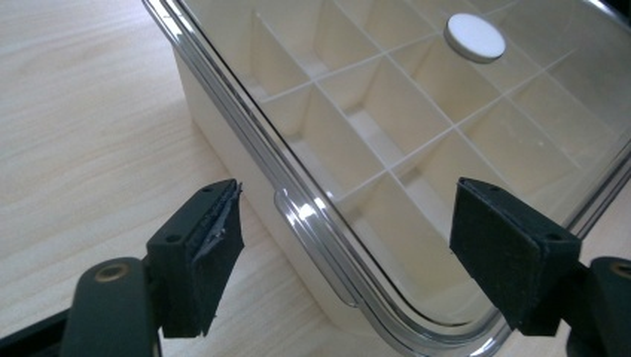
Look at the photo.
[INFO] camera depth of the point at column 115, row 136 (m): 0.19
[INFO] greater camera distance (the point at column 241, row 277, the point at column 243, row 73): point at column 243, row 73
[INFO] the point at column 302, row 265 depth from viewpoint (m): 0.16
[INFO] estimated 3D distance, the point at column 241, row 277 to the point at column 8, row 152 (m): 0.14
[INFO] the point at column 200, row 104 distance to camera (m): 0.17
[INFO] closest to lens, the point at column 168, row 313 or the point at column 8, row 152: point at column 168, row 313
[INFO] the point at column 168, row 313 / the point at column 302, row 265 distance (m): 0.10
